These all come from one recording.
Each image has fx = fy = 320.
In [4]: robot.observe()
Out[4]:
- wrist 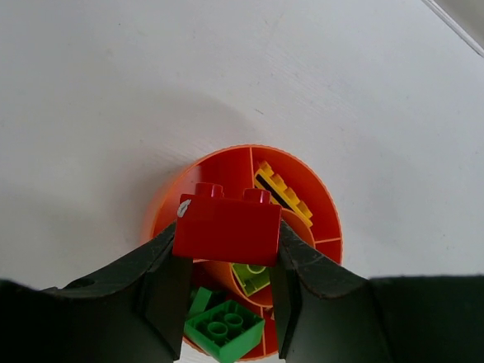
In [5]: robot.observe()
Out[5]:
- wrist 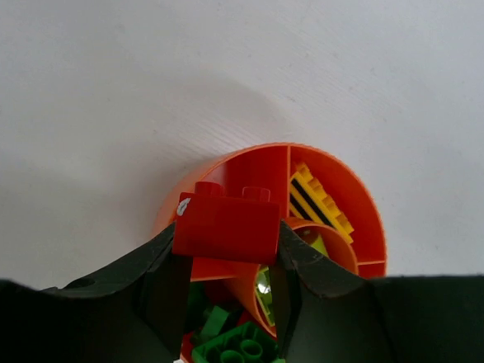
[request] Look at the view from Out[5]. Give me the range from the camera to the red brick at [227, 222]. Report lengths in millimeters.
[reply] The camera is 104 mm from the red brick at [227, 222].
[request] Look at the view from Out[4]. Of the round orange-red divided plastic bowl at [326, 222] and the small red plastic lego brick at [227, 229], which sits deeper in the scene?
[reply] The round orange-red divided plastic bowl is more distant.
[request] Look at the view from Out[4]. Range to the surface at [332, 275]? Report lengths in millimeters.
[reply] It's about 78 mm away.
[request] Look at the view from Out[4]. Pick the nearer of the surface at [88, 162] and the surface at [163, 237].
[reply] The surface at [163, 237] is closest.
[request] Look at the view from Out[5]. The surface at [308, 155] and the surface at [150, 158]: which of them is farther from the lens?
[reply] I'd go with the surface at [150, 158].
